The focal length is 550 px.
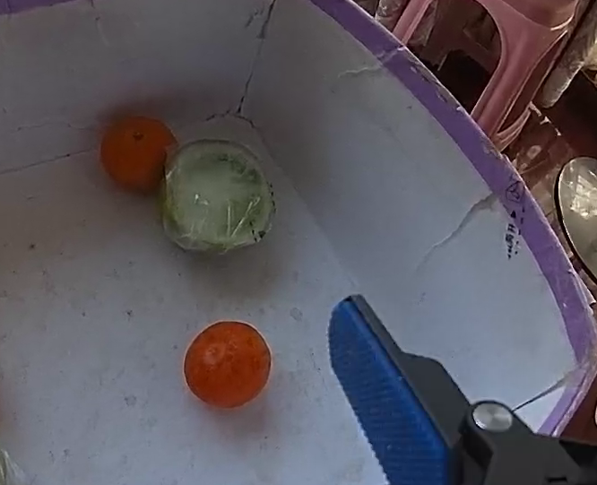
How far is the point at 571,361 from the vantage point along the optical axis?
0.638 ft

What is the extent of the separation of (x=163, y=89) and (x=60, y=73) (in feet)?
0.21

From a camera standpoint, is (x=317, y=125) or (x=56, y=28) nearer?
(x=56, y=28)

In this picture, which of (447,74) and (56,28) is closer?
(56,28)

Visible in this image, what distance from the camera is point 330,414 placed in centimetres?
26.5

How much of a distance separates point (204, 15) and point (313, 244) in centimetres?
13.7

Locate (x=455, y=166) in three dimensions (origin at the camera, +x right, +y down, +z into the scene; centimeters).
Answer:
(7.2, -3.1, 24.0)

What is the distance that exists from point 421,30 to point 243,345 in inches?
41.09

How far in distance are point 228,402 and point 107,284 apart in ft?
0.28

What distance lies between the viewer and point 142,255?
0.906 ft

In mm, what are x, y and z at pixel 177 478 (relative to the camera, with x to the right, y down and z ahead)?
(-47, 106, 228)

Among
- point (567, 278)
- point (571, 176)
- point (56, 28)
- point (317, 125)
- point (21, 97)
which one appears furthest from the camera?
point (571, 176)

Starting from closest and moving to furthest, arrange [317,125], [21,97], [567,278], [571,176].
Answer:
[567,278] → [21,97] → [317,125] → [571,176]

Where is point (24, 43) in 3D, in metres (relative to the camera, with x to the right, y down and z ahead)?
(-0.123, -0.091, 0.218)

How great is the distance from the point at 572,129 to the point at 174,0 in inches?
59.63

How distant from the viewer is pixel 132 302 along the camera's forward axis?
0.859 feet

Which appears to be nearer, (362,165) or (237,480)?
(237,480)

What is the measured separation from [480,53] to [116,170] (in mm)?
1333

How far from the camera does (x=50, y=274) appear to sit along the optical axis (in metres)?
0.25

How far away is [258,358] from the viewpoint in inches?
9.24

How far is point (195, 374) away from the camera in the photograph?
0.765 feet

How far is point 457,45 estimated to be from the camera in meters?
1.38

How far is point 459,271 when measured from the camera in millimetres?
252
